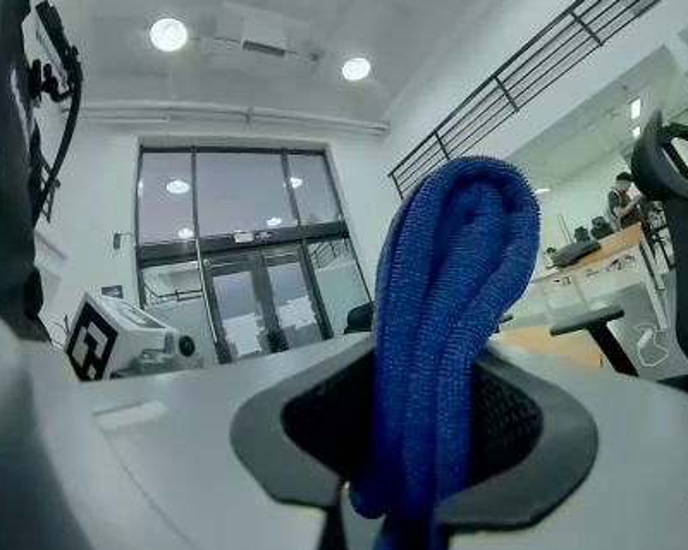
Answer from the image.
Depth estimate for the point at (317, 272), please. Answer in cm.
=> 478.7 cm.
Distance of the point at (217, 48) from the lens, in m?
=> 3.109 m.
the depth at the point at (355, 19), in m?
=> 3.167 m.
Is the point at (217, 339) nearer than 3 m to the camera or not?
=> No.
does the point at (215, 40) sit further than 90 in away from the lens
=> Yes.
